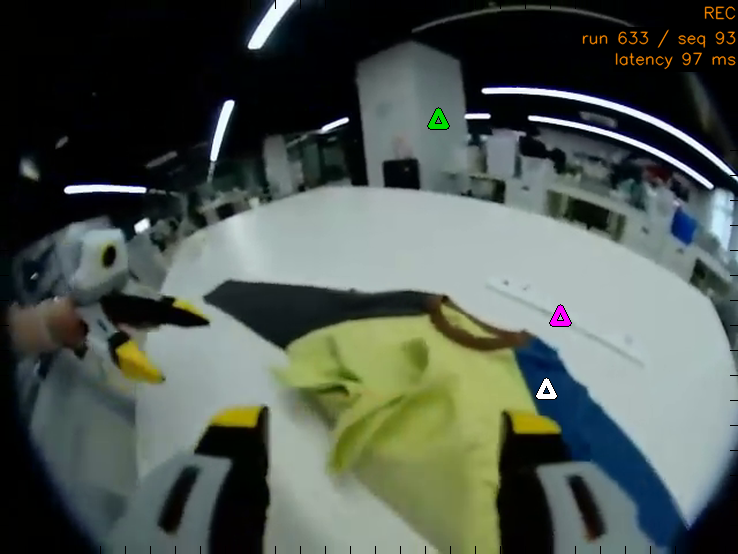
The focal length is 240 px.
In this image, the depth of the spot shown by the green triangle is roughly 85.9 inches.
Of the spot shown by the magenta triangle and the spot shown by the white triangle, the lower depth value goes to the spot shown by the white triangle.
